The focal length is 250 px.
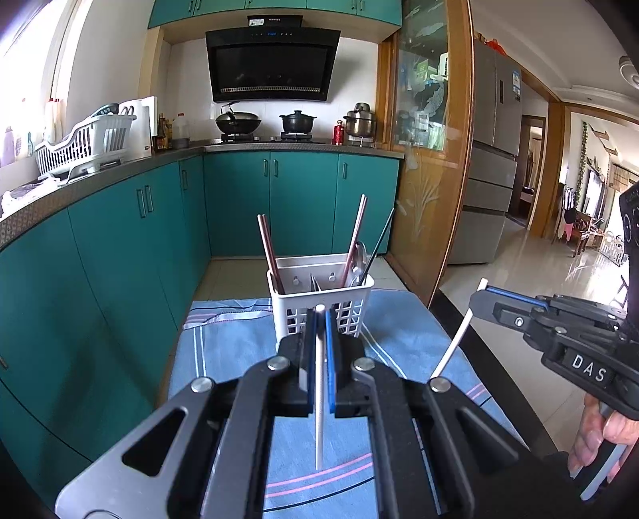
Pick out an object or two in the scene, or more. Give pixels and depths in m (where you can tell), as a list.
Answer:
- black chopstick [380,239]
- white utensil caddy [323,299]
- metal spoon [360,255]: 0.366 m
- white chopstick [318,383]
- blue striped cloth [236,351]: 0.390 m
- reddish chopstick [268,251]: 0.338 m

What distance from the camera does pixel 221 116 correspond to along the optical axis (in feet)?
4.348

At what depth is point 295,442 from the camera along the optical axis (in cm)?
25.7

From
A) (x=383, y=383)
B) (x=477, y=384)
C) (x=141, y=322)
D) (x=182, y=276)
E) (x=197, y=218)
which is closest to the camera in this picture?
(x=383, y=383)

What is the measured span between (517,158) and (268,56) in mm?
2034

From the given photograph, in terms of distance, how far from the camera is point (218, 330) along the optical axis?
0.429m

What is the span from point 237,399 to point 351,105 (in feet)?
6.863

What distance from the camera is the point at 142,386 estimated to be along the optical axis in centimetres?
55.5

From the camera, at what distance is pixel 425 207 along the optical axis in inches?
50.54

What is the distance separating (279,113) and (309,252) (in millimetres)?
1098

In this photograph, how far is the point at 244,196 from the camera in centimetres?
144.1

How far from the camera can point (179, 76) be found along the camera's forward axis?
1.338 metres

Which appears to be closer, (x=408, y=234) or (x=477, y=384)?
(x=477, y=384)

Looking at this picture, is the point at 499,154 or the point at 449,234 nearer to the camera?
the point at 449,234

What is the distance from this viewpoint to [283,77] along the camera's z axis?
1428mm

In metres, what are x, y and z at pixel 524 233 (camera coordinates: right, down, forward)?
(3.254, -0.323, 2.875)

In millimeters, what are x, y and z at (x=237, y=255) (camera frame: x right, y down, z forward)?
(-562, 13, 1617)

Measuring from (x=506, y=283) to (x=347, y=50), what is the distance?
2304 millimetres
